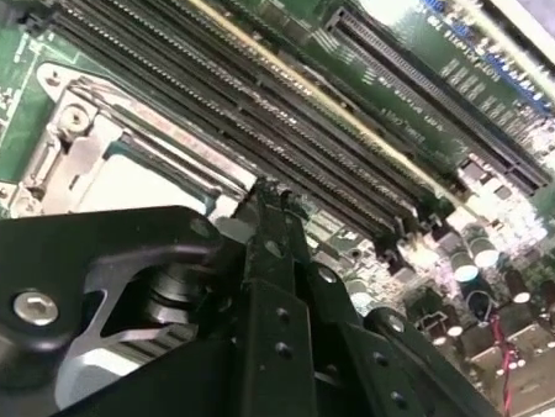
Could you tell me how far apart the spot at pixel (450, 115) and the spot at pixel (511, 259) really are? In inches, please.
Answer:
~2.9 inches
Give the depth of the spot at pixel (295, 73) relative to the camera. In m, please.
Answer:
~0.151 metres
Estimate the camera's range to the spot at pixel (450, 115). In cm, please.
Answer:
~15.1 centimetres
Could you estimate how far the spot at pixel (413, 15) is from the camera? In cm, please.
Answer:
~14.3 centimetres
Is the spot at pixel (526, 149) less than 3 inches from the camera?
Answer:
no
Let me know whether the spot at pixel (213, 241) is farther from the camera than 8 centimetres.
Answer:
yes
